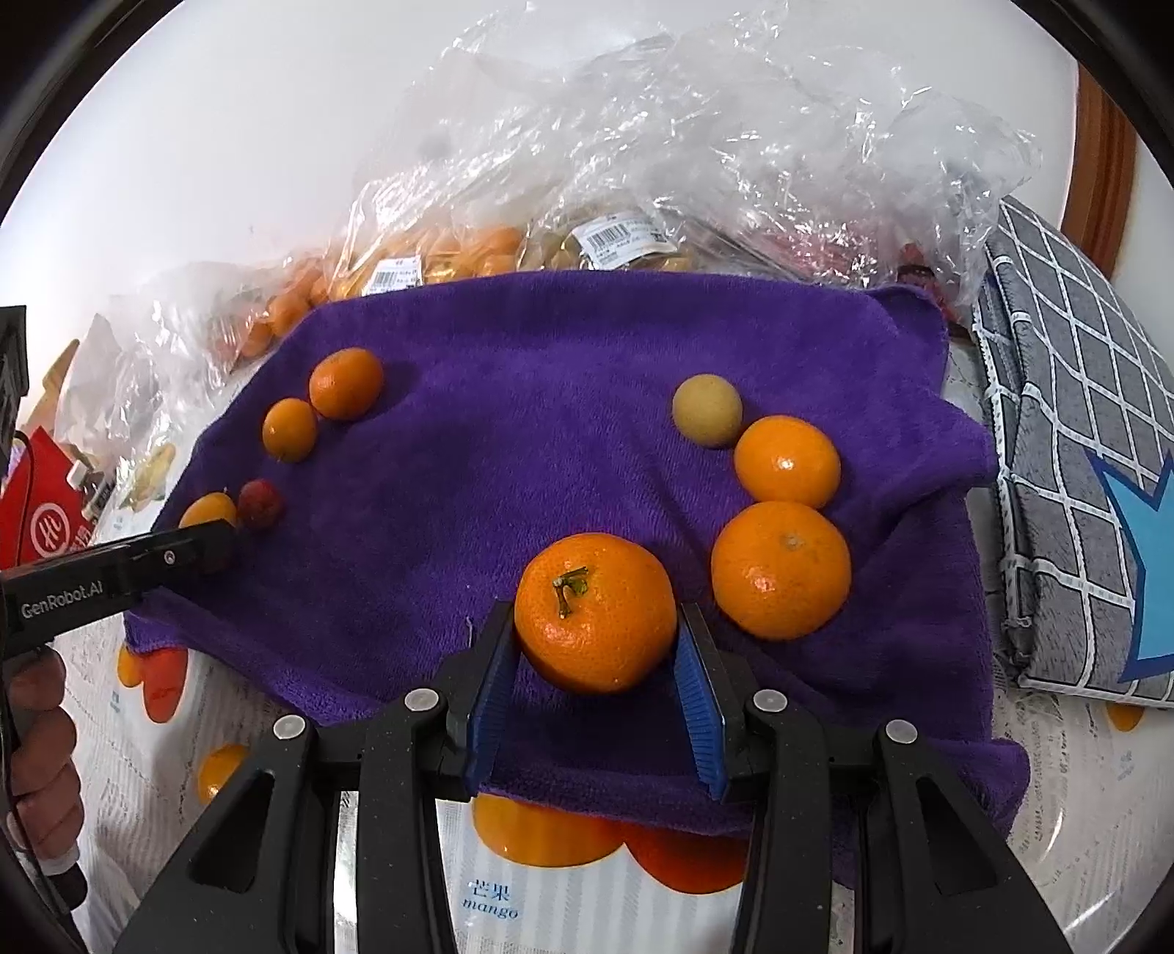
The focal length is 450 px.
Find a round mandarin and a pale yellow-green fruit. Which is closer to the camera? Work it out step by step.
Round mandarin: pixel (595, 613), depth: about 9.8 cm
Pale yellow-green fruit: pixel (706, 409), depth: about 15.4 cm
Depths: 9.8 < 15.4
Answer: round mandarin
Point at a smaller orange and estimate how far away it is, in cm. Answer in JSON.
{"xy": [786, 461], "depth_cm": 13.0}
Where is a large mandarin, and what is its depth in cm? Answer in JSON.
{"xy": [782, 569], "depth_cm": 10.8}
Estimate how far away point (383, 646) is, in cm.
13.5
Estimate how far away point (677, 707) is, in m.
0.113
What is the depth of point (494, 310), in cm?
21.6
